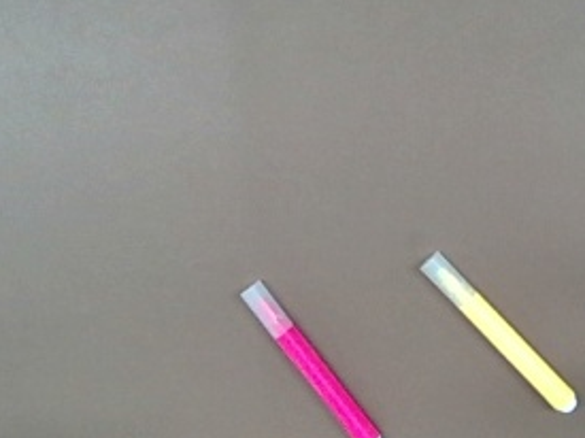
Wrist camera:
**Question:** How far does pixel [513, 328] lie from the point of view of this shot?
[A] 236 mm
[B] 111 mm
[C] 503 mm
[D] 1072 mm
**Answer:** [C]

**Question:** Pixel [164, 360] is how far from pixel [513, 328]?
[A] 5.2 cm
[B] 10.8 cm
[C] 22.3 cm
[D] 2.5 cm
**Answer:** [C]

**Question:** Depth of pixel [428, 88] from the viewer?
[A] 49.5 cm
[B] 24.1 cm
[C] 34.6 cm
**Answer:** [A]

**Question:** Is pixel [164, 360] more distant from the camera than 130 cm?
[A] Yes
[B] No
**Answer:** [B]

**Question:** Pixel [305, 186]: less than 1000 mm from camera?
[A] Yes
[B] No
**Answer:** [A]

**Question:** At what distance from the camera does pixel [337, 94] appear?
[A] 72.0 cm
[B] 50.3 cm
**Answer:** [B]

